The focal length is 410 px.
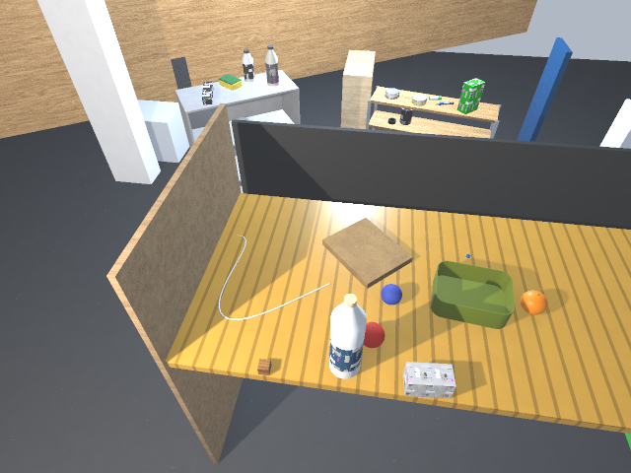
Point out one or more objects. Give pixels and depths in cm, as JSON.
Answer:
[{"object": "ball", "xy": [391, 294], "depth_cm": 127.3}, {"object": "bin", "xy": [472, 294], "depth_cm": 134.2}, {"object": "box", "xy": [429, 379], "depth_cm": 106.3}]

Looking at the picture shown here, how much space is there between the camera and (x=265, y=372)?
3.745 ft

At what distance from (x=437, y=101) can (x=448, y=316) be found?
5.236ft

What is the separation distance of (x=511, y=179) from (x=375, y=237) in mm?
582

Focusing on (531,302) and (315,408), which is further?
(315,408)

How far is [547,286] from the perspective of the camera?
1.367 metres

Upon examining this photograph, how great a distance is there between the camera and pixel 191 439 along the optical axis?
6.173 ft

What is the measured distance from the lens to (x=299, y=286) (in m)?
1.373

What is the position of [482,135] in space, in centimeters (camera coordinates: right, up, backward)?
(99.9, 60.4, -246.3)

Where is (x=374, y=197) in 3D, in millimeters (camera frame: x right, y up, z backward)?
(247, 164, -1737)

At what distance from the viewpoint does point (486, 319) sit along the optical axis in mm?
1234

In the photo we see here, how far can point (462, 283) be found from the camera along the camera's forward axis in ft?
4.507

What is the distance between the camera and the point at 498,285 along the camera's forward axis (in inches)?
53.42

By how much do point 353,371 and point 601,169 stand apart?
117.2 centimetres

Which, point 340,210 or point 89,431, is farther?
point 89,431

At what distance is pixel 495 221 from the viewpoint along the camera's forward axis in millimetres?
1591

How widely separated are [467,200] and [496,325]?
605 millimetres

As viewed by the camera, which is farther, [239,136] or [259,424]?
[259,424]
